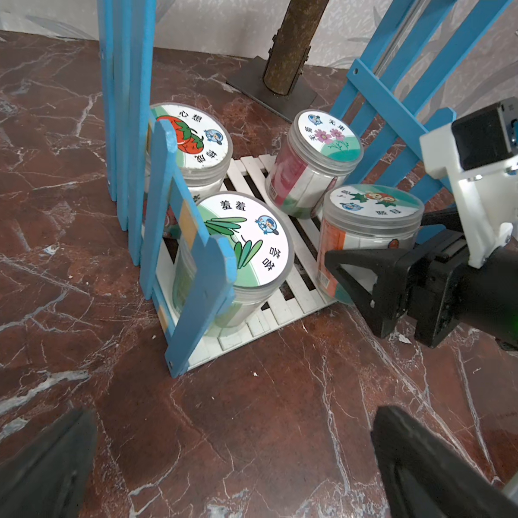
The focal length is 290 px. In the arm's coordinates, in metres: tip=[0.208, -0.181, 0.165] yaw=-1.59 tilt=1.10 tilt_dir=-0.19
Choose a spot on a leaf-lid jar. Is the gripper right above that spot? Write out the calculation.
Leaf-lid jar: at (242, 241)
Where the gripper would land: (169, 451)
Error right in the image ≈ 0.024 m
Error up in the image ≈ 0.112 m
Image right, in the arm's axes = (cos(yaw), sin(yaw)) = (cos(-1.59), sin(-1.59)) = (-0.019, -1.000)
Image up, in the arm's axes = (-sin(yaw), cos(yaw)) = (1.000, -0.019)
Move = error right · image right + error up · image up = 0.024 · (-0.019, -1.000) + 0.112 · (1.000, -0.019) = (0.112, -0.026) m
Target = tip + move = (0.208, -0.181) + (0.112, -0.026) = (0.320, -0.207) m
Length of the move = √(0.112² + (-0.026)²) = 0.115 m
Lined up (within 0.02 m)? 0.115 ≥ 0.02, so no
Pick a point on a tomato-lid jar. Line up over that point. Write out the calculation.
Tomato-lid jar: at (193, 139)
Where the gripper would land: (169, 451)
Error right in the image ≈ -0.018 m, ignoring height (the point only appears right of the landing spot because of the viewpoint)
Error up in the image ≈ 0.204 m
Image right, in the arm's axes = (cos(yaw), sin(yaw)) = (cos(-1.59), sin(-1.59)) = (-0.019, -1.000)
Image up, in the arm's axes = (-sin(yaw), cos(yaw)) = (1.000, -0.019)
Move = error right · image right + error up · image up = -0.018 · (-0.019, -1.000) + 0.204 · (1.000, -0.019) = (0.204, 0.014) m
Target = tip + move = (0.208, -0.181) + (0.204, 0.014) = (0.412, -0.167) m
Length of the move = √(0.204² + 0.014²) = 0.204 m
Lined up before moving (within 0.02 m)? 0.204 ≥ 0.02, so no
